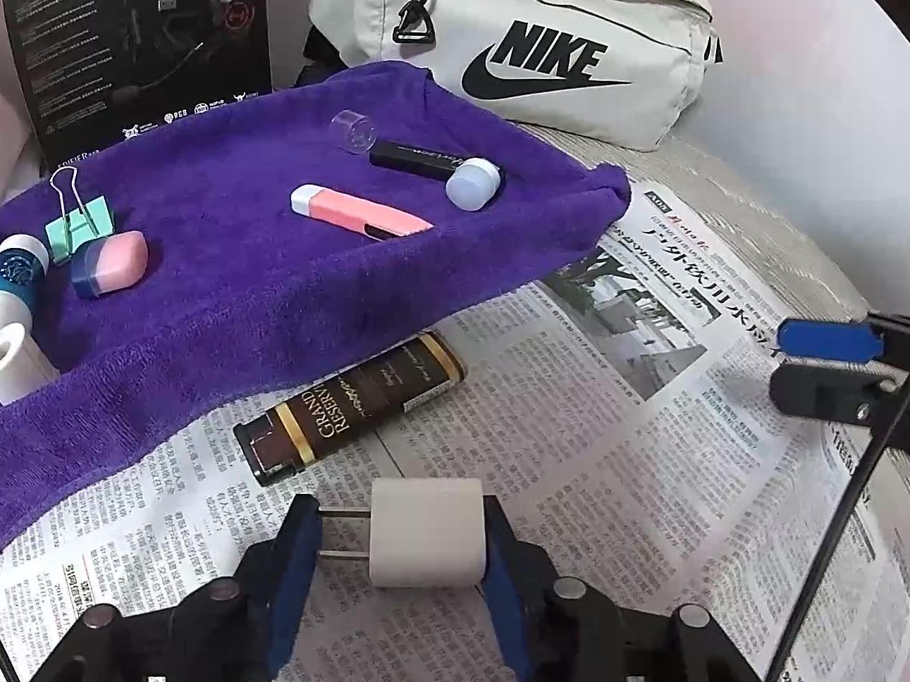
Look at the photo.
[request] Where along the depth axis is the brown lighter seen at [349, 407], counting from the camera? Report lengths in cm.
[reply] Around 14 centimetres
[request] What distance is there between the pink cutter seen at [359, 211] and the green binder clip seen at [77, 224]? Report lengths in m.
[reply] Around 0.16 metres
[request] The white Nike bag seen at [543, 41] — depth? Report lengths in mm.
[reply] Around 234 millimetres
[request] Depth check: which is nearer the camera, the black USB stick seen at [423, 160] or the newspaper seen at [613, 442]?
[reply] The newspaper
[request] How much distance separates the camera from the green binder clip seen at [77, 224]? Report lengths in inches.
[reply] Around 7 inches
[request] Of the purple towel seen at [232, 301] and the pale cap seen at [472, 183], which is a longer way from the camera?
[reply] The pale cap
